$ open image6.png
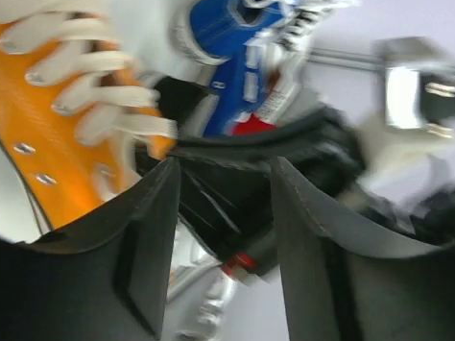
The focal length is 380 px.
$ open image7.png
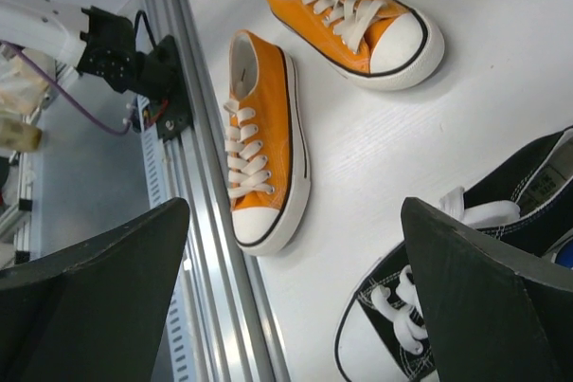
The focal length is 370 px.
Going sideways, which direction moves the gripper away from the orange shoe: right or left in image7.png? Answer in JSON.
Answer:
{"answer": "left"}
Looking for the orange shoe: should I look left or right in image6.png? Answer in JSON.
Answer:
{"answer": "left"}
